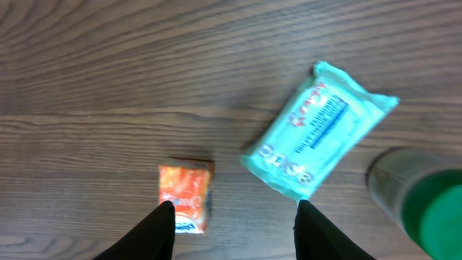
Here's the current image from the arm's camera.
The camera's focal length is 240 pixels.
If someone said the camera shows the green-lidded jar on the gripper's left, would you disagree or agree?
disagree
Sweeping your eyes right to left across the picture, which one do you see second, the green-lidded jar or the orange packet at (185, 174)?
the orange packet
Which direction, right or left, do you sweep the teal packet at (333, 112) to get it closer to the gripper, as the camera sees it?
left
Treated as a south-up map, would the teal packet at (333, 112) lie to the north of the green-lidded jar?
no
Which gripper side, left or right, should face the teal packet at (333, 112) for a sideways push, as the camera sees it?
right
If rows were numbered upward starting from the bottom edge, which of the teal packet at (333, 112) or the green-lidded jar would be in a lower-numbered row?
the green-lidded jar
